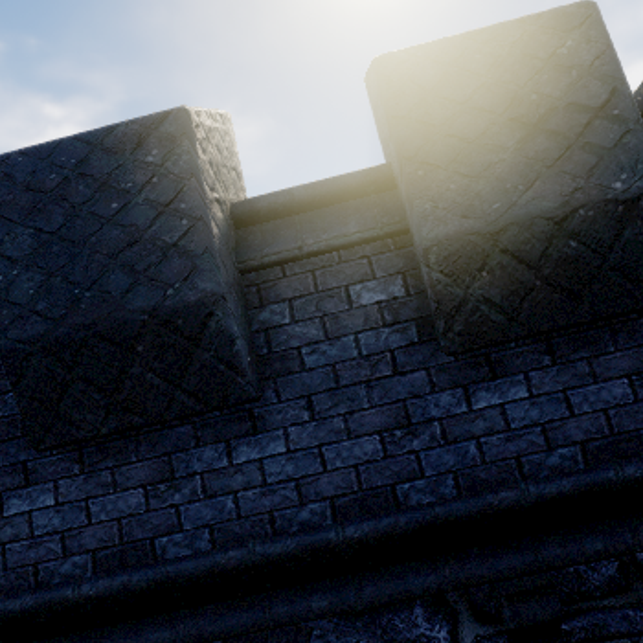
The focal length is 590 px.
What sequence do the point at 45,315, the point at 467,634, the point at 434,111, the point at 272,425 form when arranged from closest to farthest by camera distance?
1. the point at 434,111
2. the point at 45,315
3. the point at 272,425
4. the point at 467,634

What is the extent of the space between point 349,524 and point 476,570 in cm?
76

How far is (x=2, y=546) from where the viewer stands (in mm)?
3939

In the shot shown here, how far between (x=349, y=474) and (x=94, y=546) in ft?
5.31

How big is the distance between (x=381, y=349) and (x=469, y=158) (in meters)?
1.27

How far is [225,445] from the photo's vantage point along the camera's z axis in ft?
12.4

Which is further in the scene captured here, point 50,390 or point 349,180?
point 349,180

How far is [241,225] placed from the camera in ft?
12.9

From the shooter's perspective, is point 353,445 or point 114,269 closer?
point 114,269

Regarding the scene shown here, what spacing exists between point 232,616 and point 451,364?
6.44ft

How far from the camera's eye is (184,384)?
3488 millimetres

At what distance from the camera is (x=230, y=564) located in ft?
12.1

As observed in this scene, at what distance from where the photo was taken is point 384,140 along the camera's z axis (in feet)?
12.4

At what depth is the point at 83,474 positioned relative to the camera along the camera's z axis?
3897 millimetres

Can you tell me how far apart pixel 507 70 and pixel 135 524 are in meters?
3.50

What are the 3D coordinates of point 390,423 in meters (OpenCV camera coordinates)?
(0.42, 0.58, 3.65)

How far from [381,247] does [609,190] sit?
136cm

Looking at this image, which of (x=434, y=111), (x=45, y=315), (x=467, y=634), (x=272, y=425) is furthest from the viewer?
(x=467, y=634)

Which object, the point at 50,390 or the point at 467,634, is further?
the point at 467,634

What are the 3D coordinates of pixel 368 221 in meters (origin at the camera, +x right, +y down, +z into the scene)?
(0.30, -0.65, 3.68)

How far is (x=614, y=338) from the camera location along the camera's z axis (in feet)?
11.5

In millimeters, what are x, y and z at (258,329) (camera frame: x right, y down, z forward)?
(-401, 30, 3798)

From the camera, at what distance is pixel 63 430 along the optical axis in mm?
3609
